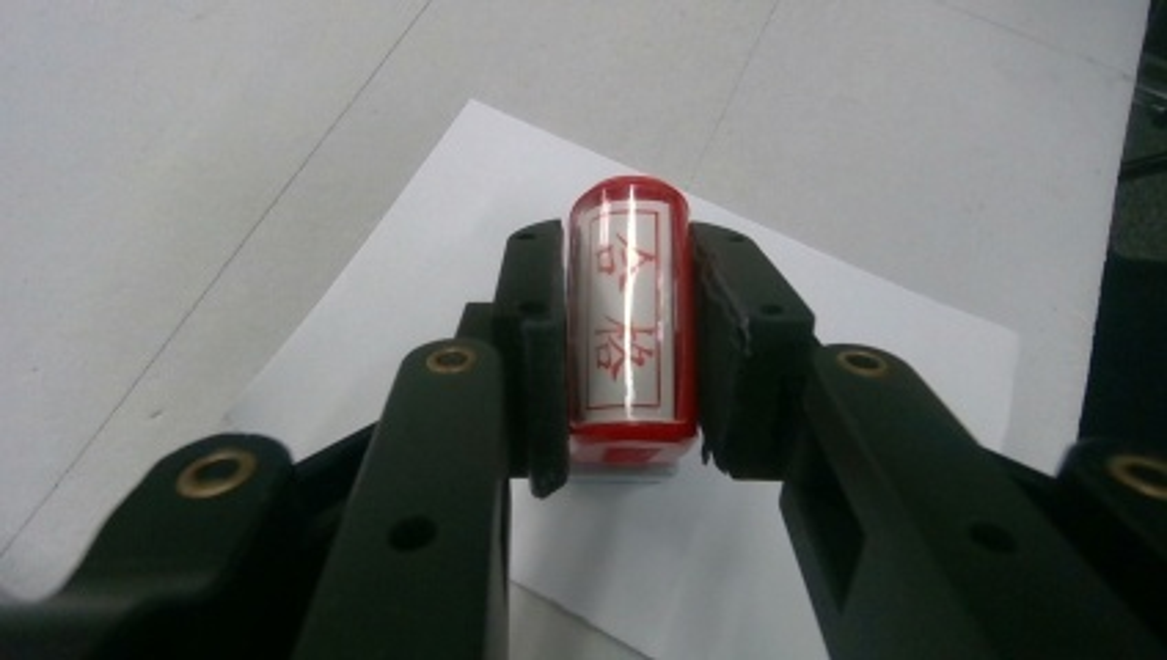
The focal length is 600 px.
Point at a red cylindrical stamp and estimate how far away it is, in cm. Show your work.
Location: (628, 281)
Edge pixels: (624, 177), (635, 465)
Size in pixels = sqrt((635 - 624)^2 + (465 - 177)^2) = 288 px
Actual size: about 5.1 cm
Distance = focal length * actual size / size in pixels = 600 * 5.1 / 288 = 10.6 cm
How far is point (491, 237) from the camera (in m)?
0.146
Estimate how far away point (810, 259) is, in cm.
15.0
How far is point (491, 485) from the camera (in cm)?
5.9
